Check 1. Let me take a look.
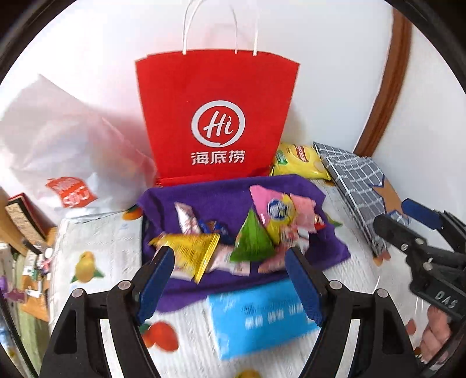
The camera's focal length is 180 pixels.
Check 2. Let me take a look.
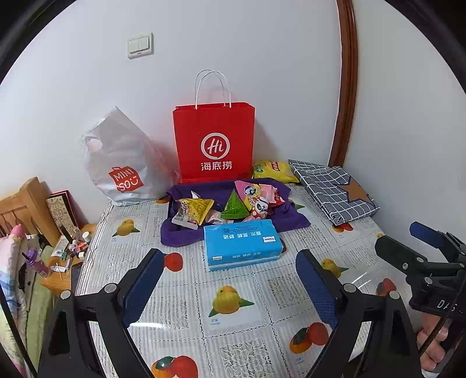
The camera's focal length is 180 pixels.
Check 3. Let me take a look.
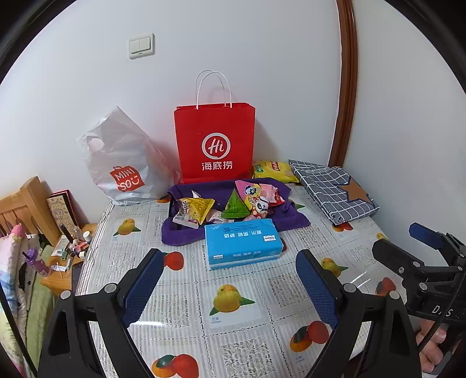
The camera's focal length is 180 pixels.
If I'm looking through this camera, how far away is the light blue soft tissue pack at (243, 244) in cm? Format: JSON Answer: {"value_cm": 34.4}
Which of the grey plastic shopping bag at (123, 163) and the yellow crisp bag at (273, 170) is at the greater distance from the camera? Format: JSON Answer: {"value": "yellow crisp bag"}
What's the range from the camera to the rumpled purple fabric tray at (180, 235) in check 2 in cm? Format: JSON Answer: {"value_cm": 39.4}
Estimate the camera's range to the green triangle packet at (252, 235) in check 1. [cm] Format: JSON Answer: {"value_cm": 25.8}
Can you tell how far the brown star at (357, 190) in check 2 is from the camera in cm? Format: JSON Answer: {"value_cm": 55.9}
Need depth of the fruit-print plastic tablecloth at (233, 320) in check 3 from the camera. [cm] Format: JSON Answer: {"value_cm": 26.9}
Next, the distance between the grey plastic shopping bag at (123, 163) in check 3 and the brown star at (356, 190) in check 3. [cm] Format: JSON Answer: {"value_cm": 79.2}
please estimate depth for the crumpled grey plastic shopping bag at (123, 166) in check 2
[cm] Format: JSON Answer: {"value_cm": 41.9}
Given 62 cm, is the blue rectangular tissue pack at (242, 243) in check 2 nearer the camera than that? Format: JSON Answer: {"value": true}
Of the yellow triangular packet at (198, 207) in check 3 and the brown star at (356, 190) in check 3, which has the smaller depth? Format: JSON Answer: {"value": "yellow triangular packet"}
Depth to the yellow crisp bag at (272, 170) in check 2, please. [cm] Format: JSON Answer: {"value_cm": 62.1}
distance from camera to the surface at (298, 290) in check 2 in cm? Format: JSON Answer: {"value_cm": 31.4}
